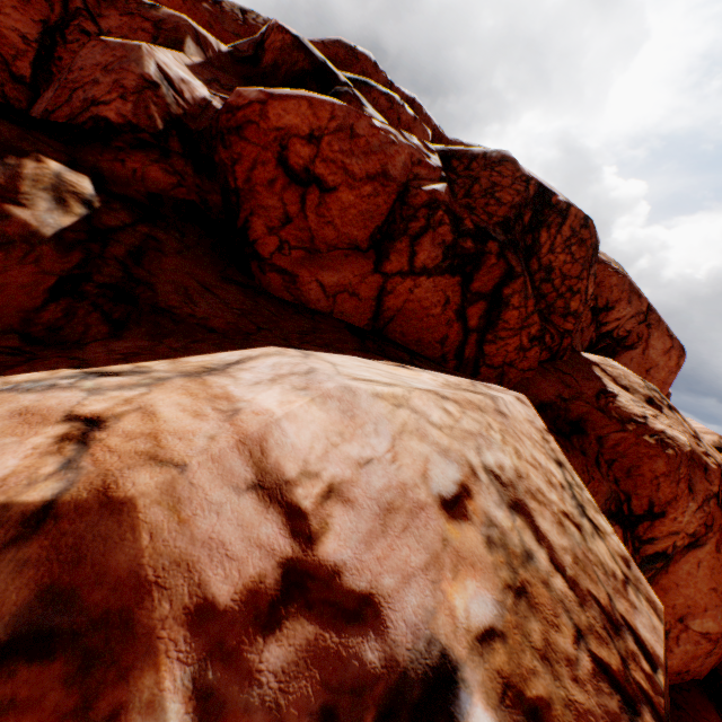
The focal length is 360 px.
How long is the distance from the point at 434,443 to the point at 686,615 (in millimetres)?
20131

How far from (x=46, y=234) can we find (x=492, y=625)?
9472mm

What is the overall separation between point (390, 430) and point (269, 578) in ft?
6.68

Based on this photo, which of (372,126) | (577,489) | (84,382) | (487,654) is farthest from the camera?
(372,126)

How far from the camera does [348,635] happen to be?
245cm

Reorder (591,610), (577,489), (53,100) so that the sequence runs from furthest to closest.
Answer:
(53,100) → (577,489) → (591,610)

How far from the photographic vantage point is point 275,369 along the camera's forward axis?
4.77 metres

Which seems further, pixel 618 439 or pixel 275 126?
pixel 618 439

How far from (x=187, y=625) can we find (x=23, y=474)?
1606 millimetres

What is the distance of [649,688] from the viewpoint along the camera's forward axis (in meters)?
3.27

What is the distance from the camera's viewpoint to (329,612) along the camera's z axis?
98.9 inches

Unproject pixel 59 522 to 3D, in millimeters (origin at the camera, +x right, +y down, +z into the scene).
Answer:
(-1858, 997, 2223)

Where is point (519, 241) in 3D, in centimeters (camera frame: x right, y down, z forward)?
(536, -403, 1222)

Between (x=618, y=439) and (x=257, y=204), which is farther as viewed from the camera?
(x=618, y=439)

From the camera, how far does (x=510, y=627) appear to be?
2984 millimetres

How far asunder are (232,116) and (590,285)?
46.8ft

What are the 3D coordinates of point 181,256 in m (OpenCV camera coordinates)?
(-4.67, -2.71, 9.38)

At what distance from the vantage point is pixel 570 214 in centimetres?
1353

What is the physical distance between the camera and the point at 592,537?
466 centimetres

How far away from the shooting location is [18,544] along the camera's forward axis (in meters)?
2.15

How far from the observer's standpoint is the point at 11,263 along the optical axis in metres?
6.64

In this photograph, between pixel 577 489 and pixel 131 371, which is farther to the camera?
pixel 577 489

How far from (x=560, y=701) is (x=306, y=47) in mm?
23952
